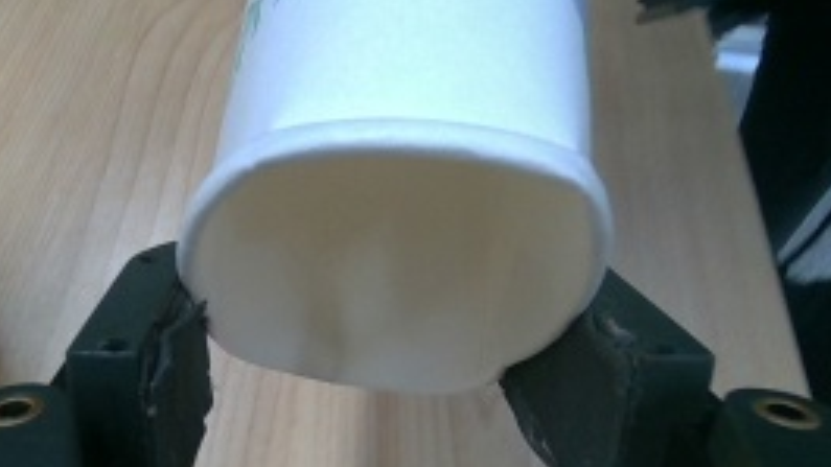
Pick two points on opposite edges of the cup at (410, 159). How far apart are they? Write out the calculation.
True size: about 4.0 cm
Endpoints: (217, 159), (587, 159)
Size in pixels = 587 - 217 = 370 px
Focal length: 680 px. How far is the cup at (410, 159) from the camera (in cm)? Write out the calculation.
Distance from the camera = focal length * true size / size in pixels = 680 * 4.0 / 370 = 7.4 cm
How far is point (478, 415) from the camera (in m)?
0.199
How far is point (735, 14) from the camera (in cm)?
29.9
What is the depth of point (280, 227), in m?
0.080
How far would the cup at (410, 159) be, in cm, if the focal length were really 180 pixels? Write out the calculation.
Distance from the camera = focal length * true size / size in pixels = 180 * 4.0 / 370 = 1.9 cm
